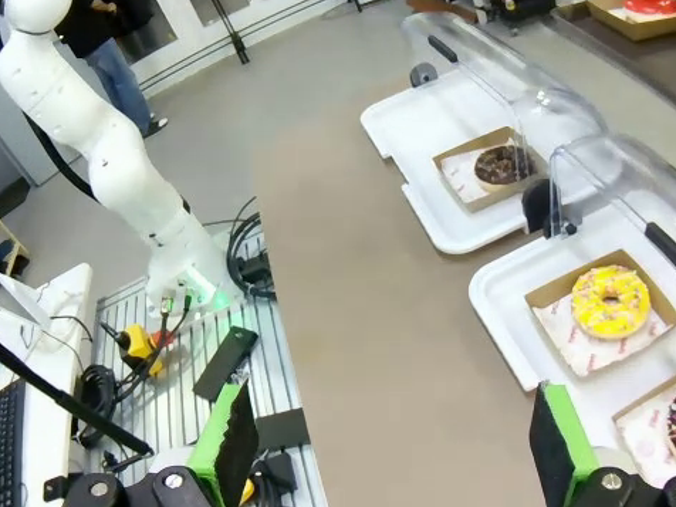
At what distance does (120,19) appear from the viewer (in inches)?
147.89

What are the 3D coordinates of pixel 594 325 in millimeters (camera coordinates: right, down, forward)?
(283, 81, 519)

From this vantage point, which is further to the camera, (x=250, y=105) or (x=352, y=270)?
(x=250, y=105)

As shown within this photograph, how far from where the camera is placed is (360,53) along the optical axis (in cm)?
326.2

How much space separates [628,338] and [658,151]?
168.3cm

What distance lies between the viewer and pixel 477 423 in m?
0.530

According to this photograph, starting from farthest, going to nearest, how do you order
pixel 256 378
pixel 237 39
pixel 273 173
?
pixel 237 39
pixel 273 173
pixel 256 378

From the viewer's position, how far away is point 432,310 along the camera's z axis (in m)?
0.656

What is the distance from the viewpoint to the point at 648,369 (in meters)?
0.481

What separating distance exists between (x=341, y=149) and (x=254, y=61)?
10.566 ft

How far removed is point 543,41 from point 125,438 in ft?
9.416

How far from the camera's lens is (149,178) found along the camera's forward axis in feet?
2.838

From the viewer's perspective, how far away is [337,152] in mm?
981

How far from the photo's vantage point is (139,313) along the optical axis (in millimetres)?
1106

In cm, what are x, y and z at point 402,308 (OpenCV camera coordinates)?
(8.5, 7.3, 67.4)

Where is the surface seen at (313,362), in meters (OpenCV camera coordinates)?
(-0.034, 0.144, 0.671)

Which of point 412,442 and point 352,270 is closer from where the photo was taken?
point 412,442

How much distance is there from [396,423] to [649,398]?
0.926 feet

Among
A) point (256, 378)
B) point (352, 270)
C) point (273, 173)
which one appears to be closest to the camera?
point (352, 270)

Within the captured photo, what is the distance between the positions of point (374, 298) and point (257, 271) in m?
0.381

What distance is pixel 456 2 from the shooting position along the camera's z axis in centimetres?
332.2

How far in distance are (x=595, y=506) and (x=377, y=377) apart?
549 mm

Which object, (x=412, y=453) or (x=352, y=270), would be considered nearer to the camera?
(x=412, y=453)
